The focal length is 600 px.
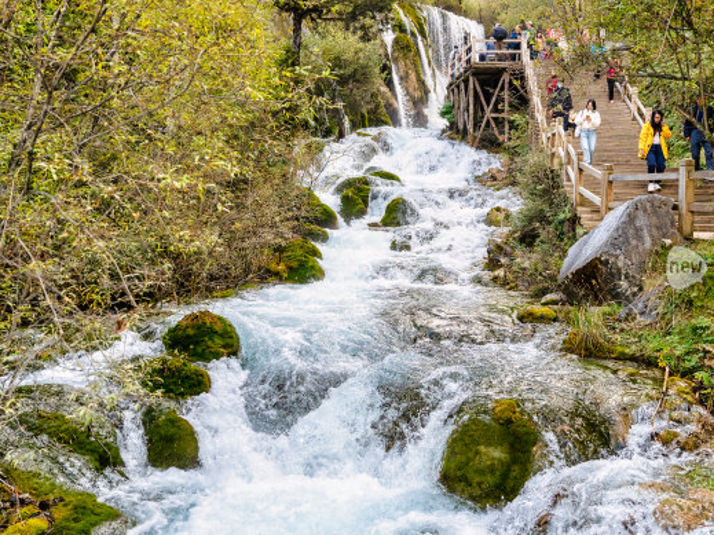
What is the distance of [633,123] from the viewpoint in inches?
640

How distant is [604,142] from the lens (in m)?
15.1

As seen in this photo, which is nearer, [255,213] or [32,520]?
[32,520]

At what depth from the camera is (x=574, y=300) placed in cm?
943

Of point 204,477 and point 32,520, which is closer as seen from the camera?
point 32,520

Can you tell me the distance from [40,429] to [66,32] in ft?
12.3

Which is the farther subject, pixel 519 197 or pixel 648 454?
pixel 519 197

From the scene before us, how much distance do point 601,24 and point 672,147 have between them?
8.64m

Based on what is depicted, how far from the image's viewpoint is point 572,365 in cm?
748

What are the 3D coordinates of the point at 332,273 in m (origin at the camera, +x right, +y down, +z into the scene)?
(-0.50, 0.12, 13.16)

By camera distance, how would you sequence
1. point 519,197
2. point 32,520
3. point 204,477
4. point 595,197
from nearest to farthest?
1. point 32,520
2. point 204,477
3. point 595,197
4. point 519,197

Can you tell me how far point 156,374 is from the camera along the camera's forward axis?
7384 mm

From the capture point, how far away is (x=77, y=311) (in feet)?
15.5

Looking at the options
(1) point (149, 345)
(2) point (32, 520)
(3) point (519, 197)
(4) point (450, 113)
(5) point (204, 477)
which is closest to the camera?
(2) point (32, 520)

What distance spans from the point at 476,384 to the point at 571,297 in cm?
330

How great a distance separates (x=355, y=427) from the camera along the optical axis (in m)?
6.93

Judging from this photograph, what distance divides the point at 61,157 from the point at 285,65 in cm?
1480

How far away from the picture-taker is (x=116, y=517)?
5.50 m

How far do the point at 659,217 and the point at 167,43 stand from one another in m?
7.30

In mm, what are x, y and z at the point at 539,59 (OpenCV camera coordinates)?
(5773, -6546, 18397)

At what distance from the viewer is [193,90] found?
16.1 ft

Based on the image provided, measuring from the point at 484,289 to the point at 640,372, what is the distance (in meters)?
4.92

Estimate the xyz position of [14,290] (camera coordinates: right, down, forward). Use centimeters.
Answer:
(-274, 19, 518)
